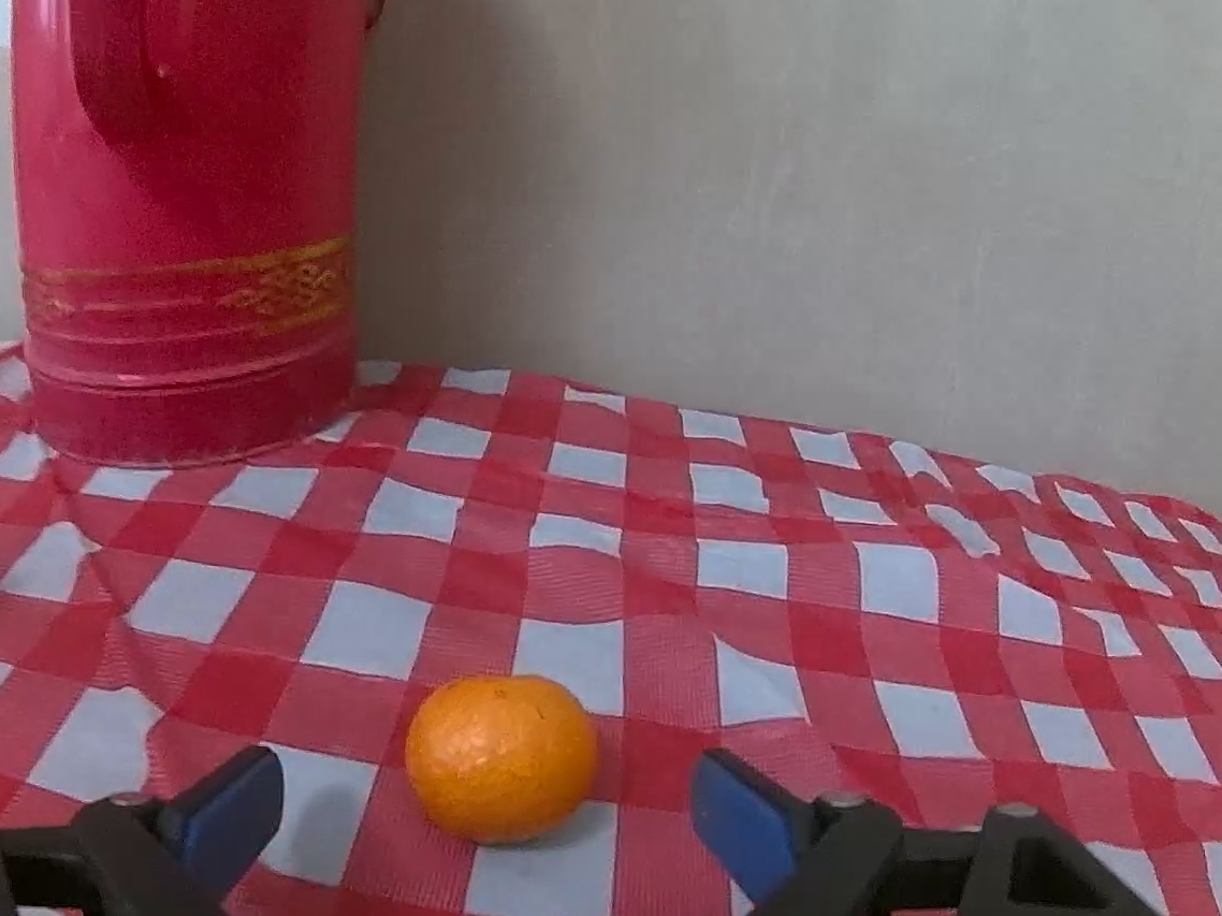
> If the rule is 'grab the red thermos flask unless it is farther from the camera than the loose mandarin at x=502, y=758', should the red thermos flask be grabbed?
No
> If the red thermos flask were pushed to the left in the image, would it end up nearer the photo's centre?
No
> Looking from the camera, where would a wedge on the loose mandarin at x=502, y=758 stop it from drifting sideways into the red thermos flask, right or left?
Left
